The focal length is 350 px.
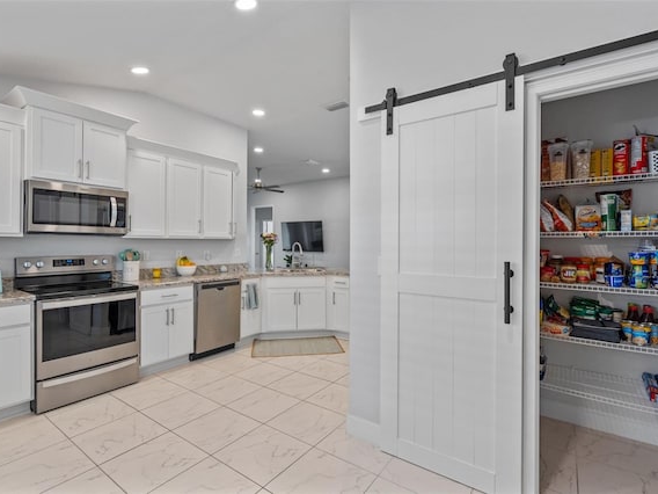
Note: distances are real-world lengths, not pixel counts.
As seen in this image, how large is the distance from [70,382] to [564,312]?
3.66 metres

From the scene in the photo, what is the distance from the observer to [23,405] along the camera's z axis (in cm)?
252

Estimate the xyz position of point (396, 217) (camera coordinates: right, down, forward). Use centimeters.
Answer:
(39, -17, 206)

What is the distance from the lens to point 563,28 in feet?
5.28

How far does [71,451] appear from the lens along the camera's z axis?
207 cm

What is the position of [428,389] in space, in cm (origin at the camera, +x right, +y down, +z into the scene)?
(55, 79, 197)

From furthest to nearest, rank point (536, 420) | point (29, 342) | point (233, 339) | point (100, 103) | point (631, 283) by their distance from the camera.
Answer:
point (233, 339), point (100, 103), point (29, 342), point (631, 283), point (536, 420)

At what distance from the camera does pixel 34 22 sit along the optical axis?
7.45ft

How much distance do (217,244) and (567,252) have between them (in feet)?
12.2

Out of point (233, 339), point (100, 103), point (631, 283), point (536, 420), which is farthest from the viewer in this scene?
point (233, 339)

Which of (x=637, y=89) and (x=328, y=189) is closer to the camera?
(x=637, y=89)

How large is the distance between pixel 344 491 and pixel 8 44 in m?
3.69

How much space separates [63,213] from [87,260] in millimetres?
552

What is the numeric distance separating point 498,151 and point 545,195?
1.09 meters

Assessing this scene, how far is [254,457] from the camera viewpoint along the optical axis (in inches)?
80.7

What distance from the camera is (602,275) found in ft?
7.26

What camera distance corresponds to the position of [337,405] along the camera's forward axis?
274 cm

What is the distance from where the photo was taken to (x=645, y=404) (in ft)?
6.89

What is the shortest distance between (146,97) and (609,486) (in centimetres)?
480

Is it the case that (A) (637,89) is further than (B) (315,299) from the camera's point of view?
No

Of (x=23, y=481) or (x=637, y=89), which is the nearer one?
(x=23, y=481)

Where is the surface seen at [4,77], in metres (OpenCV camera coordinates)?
(-2.77, -1.44, 2.87)

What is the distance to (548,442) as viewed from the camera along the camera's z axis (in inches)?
89.5
